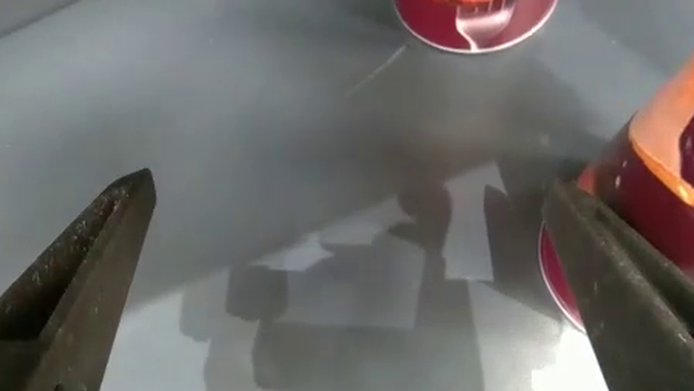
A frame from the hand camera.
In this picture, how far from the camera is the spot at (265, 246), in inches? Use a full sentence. The spot at (265, 246) appears at a camera distance of 7.7 in.
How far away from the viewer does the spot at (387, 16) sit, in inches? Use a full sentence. The estimated depth of the spot at (387, 16) from the camera is 9.0 in.
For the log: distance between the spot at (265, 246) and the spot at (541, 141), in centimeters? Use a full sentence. The spot at (265, 246) and the spot at (541, 141) sit about 11.3 cm from each other.
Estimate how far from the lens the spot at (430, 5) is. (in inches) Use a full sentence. Relative to the camera, the spot at (430, 5) sits at a depth of 7.9 in.
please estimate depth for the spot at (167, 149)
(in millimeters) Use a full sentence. From the viewpoint of this photo, the spot at (167, 149) is 217 mm away.
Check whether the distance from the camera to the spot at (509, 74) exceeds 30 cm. No
